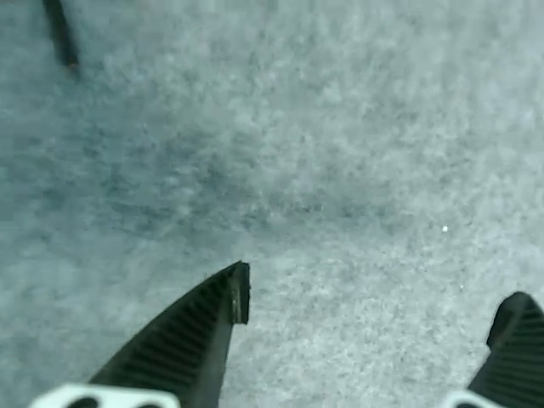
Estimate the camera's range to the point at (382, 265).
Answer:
143 millimetres
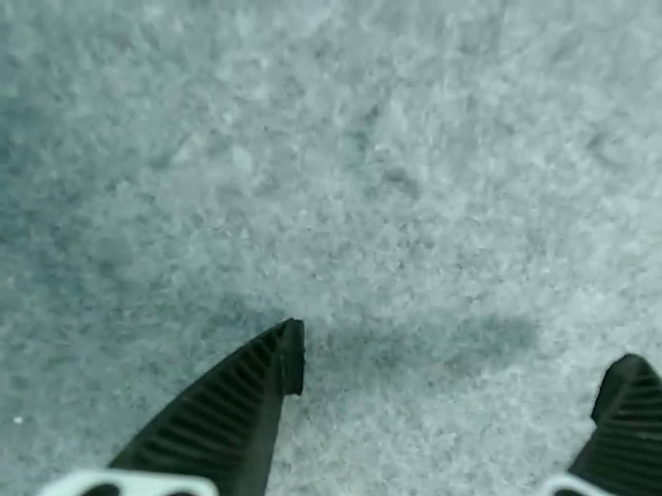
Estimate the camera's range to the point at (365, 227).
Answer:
118 millimetres
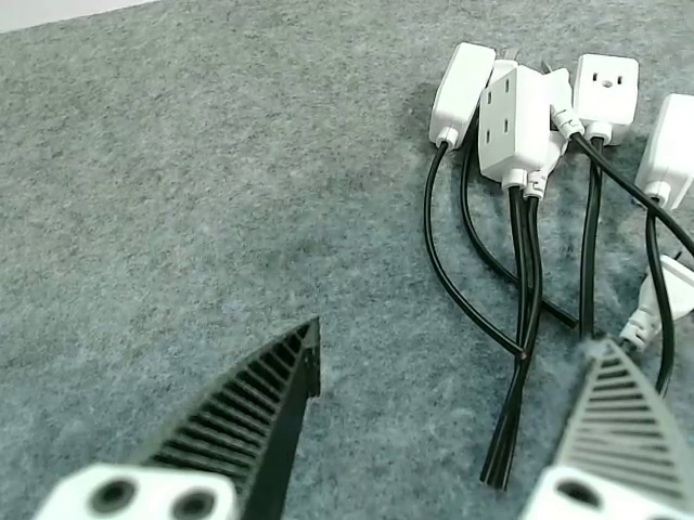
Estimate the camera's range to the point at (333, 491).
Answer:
174 millimetres
